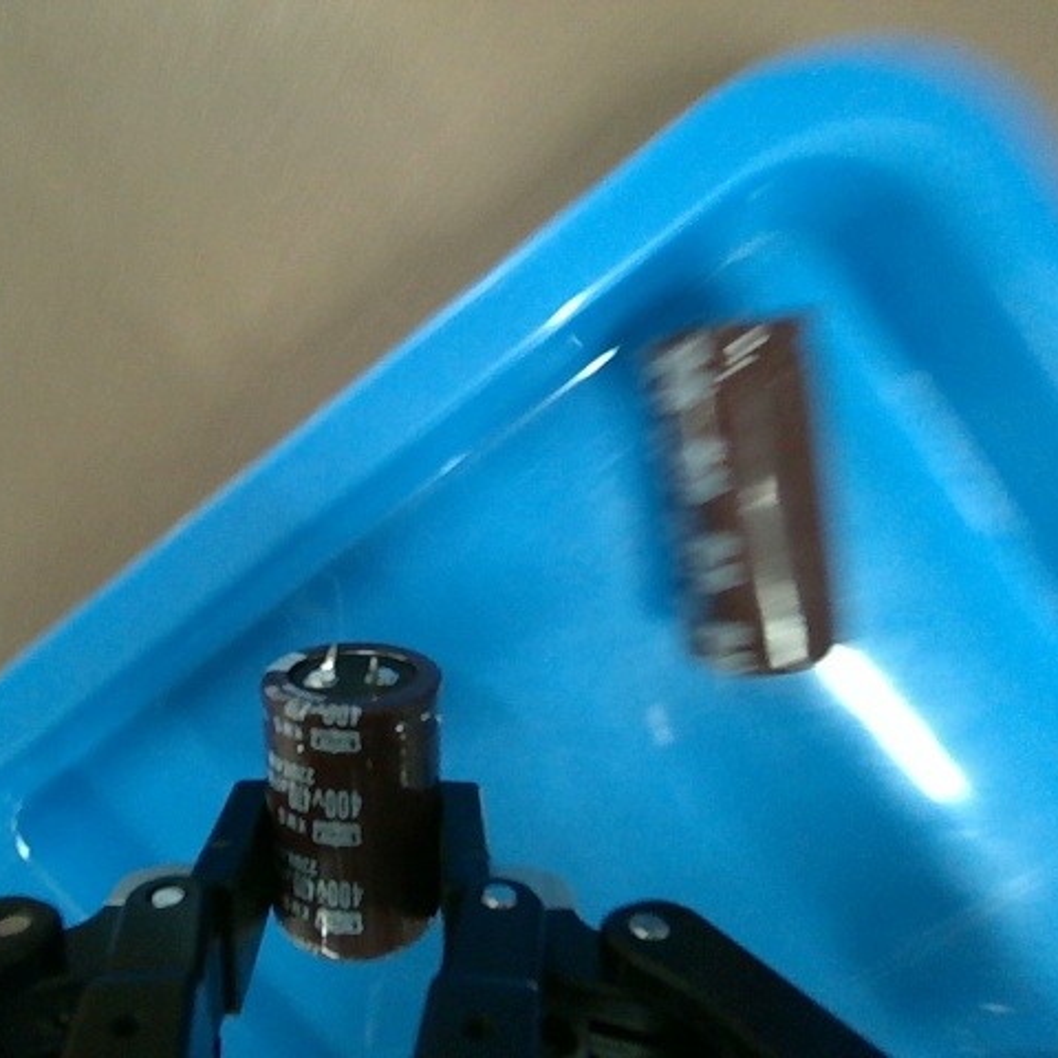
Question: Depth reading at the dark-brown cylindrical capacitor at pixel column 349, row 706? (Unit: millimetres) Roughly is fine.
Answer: about 125 mm

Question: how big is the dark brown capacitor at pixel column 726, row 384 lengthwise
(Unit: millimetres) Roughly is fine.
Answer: about 59 mm

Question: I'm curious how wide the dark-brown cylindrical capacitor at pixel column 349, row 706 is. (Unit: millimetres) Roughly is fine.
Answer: about 27 mm

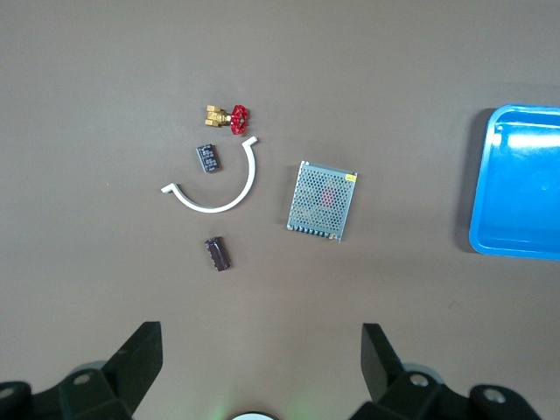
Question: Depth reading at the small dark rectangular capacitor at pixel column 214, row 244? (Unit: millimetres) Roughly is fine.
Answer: about 635 mm

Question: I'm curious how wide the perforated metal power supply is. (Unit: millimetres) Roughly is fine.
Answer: about 99 mm

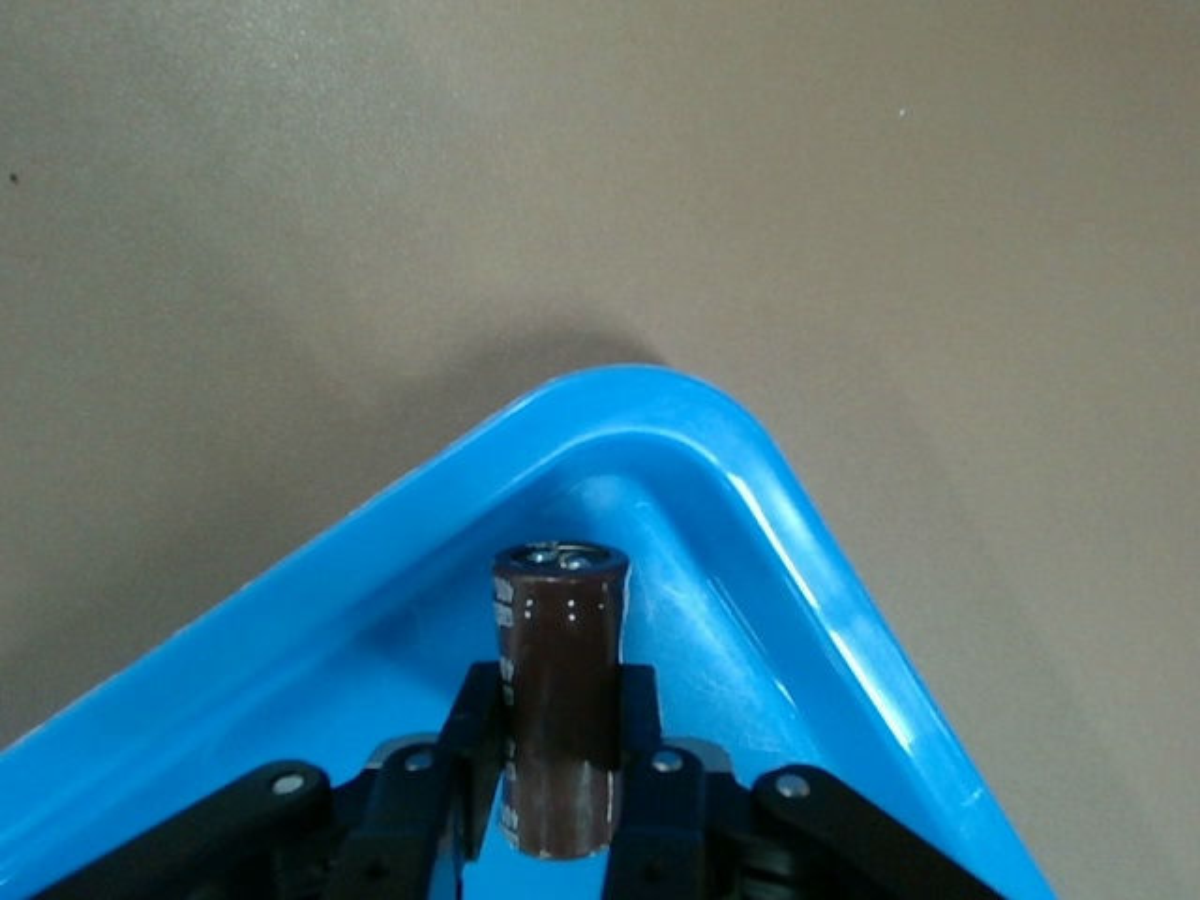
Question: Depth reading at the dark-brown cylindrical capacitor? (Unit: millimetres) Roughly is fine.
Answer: about 135 mm

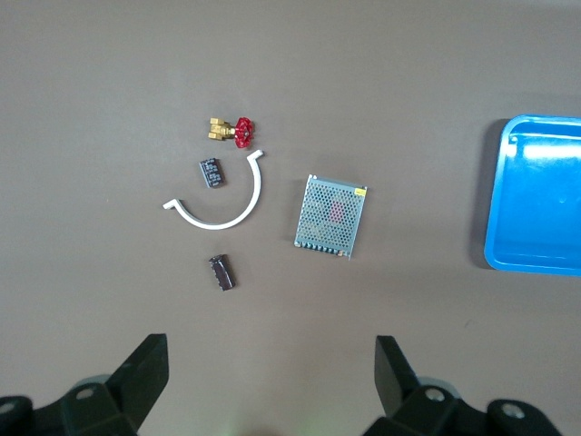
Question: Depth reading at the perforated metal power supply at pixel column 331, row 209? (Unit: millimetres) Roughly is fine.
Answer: about 597 mm

